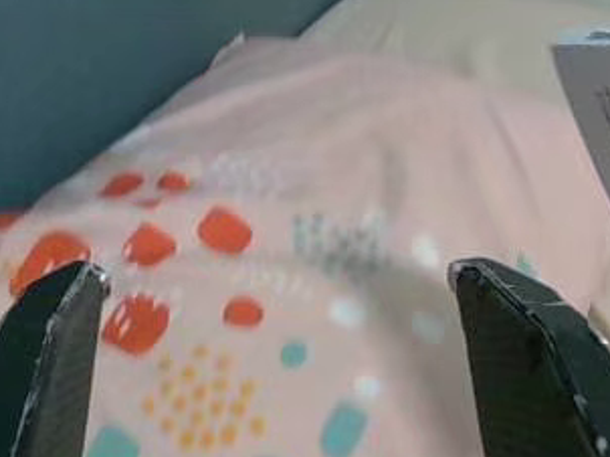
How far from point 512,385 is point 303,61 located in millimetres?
618

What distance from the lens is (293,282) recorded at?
0.446m

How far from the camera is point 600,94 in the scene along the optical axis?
30.0 centimetres

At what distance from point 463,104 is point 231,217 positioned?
247 millimetres

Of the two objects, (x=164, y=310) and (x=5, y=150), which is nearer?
(x=164, y=310)

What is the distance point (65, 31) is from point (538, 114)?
14.42 inches

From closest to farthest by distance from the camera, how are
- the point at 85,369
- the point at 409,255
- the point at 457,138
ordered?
the point at 85,369, the point at 409,255, the point at 457,138

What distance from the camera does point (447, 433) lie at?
41.8cm

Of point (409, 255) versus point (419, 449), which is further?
point (409, 255)

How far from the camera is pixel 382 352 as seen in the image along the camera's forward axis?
42.8 centimetres

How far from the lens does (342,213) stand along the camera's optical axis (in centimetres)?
50.3

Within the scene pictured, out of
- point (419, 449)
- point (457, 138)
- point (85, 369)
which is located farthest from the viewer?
point (457, 138)

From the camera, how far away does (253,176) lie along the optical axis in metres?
0.520

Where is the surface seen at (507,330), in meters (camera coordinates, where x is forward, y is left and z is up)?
(0.100, -0.023, -0.012)

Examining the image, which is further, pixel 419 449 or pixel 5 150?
pixel 5 150

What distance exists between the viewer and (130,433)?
0.375 meters

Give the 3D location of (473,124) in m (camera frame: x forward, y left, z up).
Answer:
(0.616, -0.123, 0.077)

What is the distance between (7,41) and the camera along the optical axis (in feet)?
1.703

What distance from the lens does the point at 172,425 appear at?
1.243ft

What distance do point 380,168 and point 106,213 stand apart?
0.188m

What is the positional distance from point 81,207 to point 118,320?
3.14 inches

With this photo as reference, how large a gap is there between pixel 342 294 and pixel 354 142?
158mm

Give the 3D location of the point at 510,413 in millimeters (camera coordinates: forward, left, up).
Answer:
(98, -23, -21)
